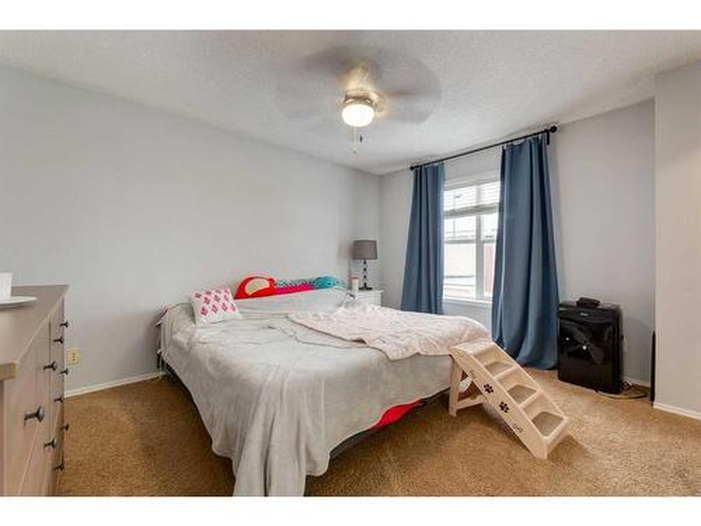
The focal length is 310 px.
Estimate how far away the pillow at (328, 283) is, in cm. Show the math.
Endpoints: (312, 283), (342, 282)
True size ~ 36.0 cm
Apparent size = sqrt((342 - 312)**2 + (283 - 282)**2) = 30 px
Distance = focal length * true size / apparent size = 310 * 36.0 / 30 = 372.0 cm
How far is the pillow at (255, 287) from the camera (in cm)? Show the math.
Endpoints: (236, 289), (276, 284)
True size ~ 40.7 cm
Apparent size = sqrt((276 - 236)**2 + (289 - 284)**2) = 40 px
Distance = focal length * true size / apparent size = 310 * 40.7 / 40 = 315.4 cm
